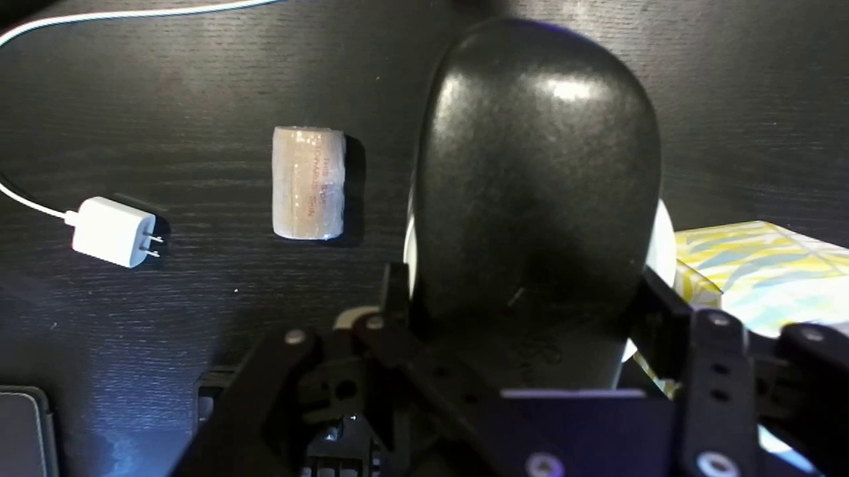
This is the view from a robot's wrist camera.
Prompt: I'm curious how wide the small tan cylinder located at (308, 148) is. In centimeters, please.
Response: 4.9 cm

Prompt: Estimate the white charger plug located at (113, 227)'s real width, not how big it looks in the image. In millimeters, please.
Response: 45 mm

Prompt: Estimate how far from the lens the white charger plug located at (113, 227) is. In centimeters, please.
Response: 36.6 cm

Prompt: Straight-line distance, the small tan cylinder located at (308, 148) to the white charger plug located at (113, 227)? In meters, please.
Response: 0.165 m

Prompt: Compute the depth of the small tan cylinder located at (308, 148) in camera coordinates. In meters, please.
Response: 0.336 m

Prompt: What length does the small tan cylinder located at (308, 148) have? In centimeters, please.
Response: 7.9 cm

